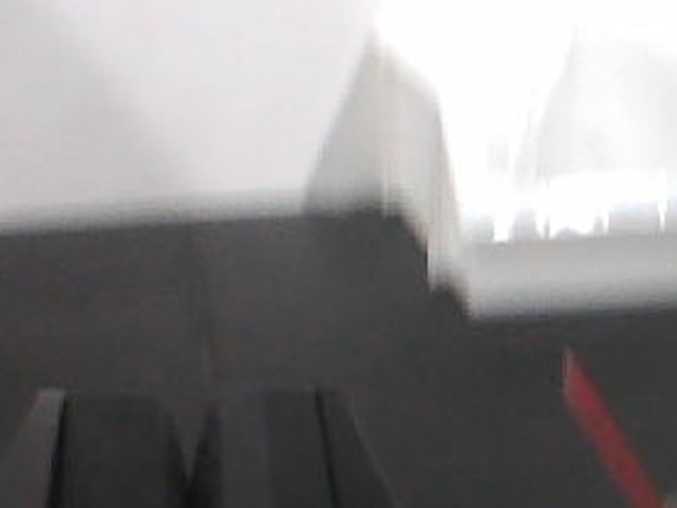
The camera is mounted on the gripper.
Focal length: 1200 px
Can you estimate how far point [194, 497] is from point [644, 133]?
A: 4.31 m
B: 0.67 m
C: 2.32 m
D: 1.25 m
B: 0.67 m
So how far away from us is point [644, 133] in this picture?
A: 1.23 m
B: 0.74 m
B: 0.74 m
Given point [194, 497] and point [50, 177], return the one farther from the camera.
A: point [194, 497]
B: point [50, 177]
B: point [50, 177]
Measured from the camera, is point [169, 504] farther than point [118, 250]?
A: Yes
B: No
B: No
Give me the depth of point [516, 372].
A: 1.44 m
B: 0.93 m
C: 0.61 m
D: 2.21 m
C: 0.61 m
Can you tell how far point [84, 345] is from the camera?
A: 1.06 m
B: 0.63 m
B: 0.63 m
